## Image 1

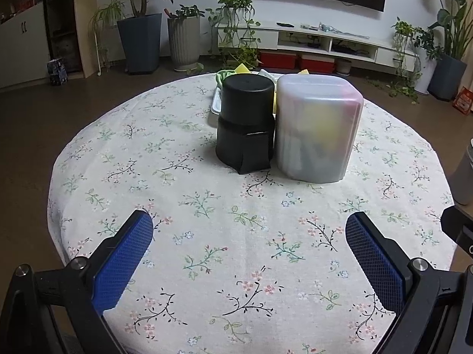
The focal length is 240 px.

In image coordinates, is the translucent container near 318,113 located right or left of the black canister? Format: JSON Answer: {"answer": "right"}
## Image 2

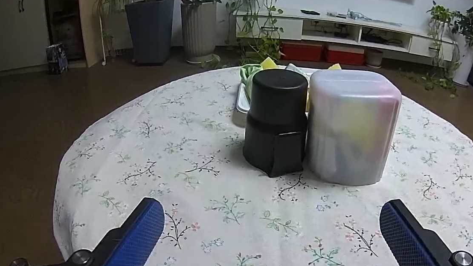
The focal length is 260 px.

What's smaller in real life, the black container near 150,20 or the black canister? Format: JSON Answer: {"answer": "black canister"}
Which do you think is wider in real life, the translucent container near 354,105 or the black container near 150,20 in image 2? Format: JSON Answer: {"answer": "black container"}
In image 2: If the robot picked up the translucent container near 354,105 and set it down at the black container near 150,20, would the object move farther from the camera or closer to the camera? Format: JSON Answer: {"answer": "farther"}
